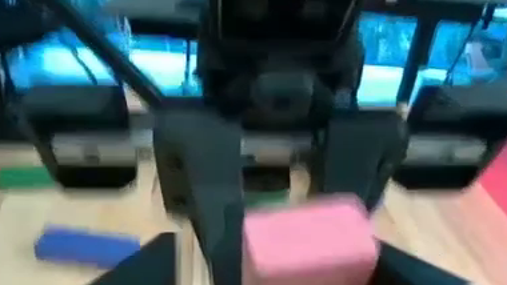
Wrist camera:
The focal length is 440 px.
Query: A guess about which side of the green block at <19, 176> the pink block at <310, 244> is on turned out incorrect. Which side was guessed, right or left?
Result: left
Query: A graduated filter darkens the photo progressively toward its bottom edge. Which of the blue block at <67, 244> or the green block at <19, 176> gets darkened more?
Result: the blue block
Query: Which horizontal direction in the image must a gripper holding the pink block at <310, 244> go to deliver it to the green block at <19, 176>, left or right?
Result: left
Query: Scanning upward from the bottom edge of the image, which of the blue block at <67, 244> or the green block at <19, 176> do you hit last?
Result: the green block
Query: If this image were projected onto a see-through screen, is the blue block at <67, 244> on the right or left for viewers on the projector's side?
Result: left
Query: Should the camera pan right to bring the blue block at <67, 244> to the centre of the shot?
Result: no
